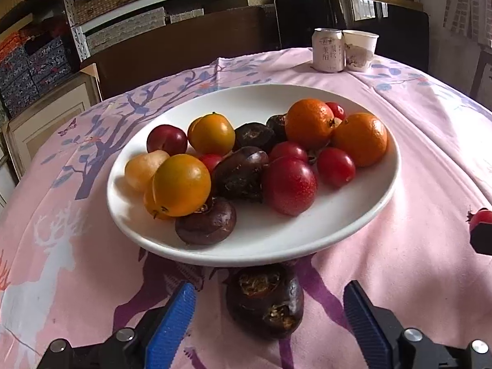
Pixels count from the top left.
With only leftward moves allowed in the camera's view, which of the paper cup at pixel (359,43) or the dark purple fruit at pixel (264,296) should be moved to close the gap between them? the paper cup
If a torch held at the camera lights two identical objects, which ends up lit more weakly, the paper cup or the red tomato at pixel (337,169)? the paper cup
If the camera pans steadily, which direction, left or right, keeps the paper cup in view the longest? right
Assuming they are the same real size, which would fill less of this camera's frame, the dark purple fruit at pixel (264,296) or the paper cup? the paper cup
